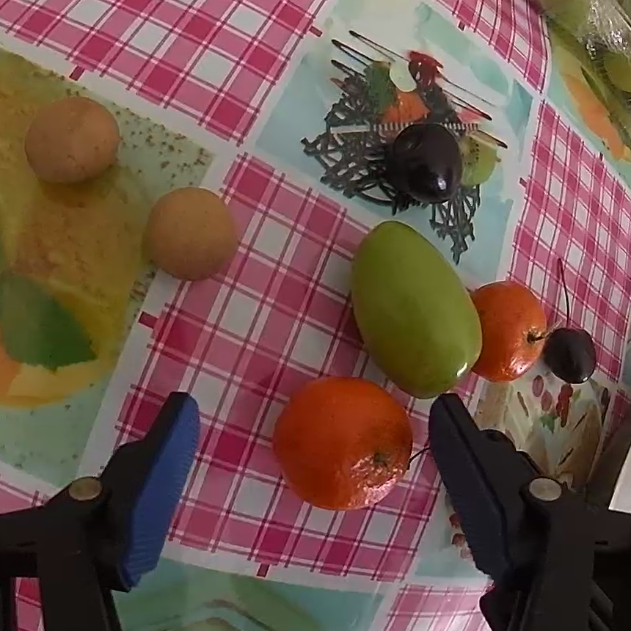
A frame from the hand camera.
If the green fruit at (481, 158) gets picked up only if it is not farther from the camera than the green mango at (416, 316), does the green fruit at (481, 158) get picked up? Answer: no
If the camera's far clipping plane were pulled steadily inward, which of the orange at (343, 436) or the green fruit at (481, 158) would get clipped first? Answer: the green fruit
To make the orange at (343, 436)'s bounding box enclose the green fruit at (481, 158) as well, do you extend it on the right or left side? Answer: right
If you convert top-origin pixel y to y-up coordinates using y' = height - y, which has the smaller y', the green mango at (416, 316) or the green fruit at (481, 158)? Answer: the green mango
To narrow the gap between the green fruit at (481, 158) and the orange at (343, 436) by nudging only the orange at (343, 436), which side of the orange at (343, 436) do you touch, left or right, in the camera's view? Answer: left
